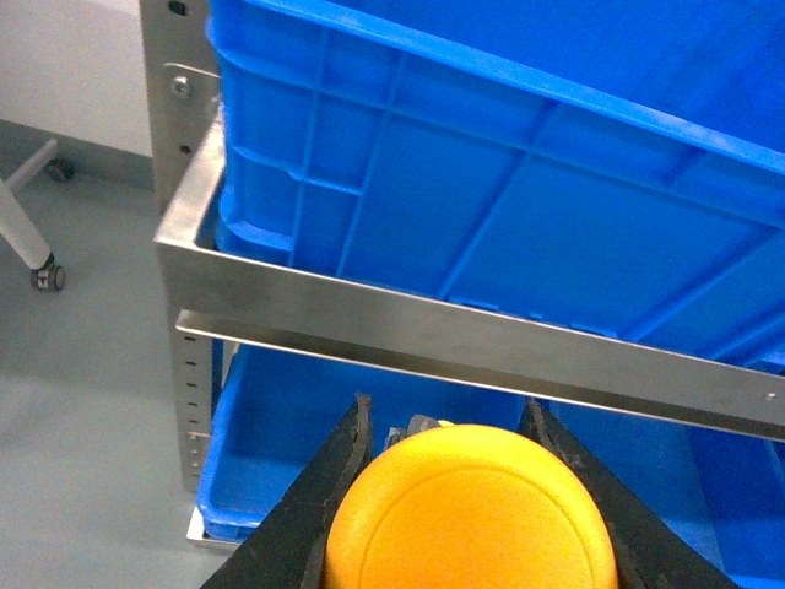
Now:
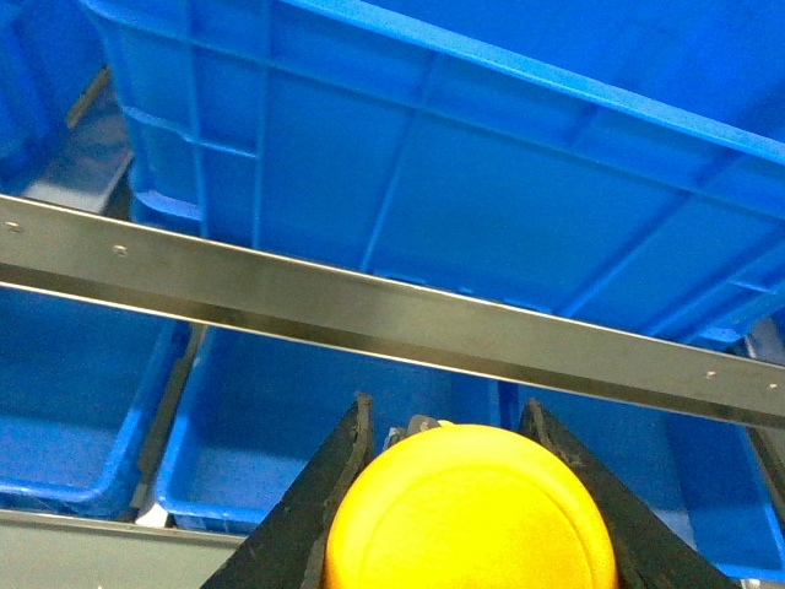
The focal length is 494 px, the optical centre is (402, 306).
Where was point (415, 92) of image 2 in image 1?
[527, 136]
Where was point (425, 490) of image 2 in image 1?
moved
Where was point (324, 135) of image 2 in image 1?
[429, 174]
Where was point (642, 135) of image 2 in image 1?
[741, 176]
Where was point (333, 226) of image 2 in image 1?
[421, 257]
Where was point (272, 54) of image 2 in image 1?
[394, 101]
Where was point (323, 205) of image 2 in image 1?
[415, 238]
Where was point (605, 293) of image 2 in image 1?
[675, 319]
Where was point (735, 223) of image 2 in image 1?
out of view
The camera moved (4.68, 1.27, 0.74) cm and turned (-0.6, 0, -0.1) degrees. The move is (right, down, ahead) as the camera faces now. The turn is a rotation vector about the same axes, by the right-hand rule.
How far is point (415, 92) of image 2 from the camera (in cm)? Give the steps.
Match in image 1: (527, 136)
Lens distortion: small
Corrected for the turn = (527, 136) rotated by (0.6, 0, 0.1) degrees = (528, 130)
Disparity in x = 528 - 415 = 113 px
Pixels from centre = 528 - 402 = 126 px
Depth = (focal length * move right - pixels from centre * move ahead) / disparity = (494 * 4.68 - 126 * 0.74) / 113 = (2311.92 - 93.24) / 113 = 2218.68 / 113 = 19.6 cm
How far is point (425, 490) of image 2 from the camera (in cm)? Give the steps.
Match in image 1: it moved, so can't triangulate
Estimated depth ~ 6.5 cm
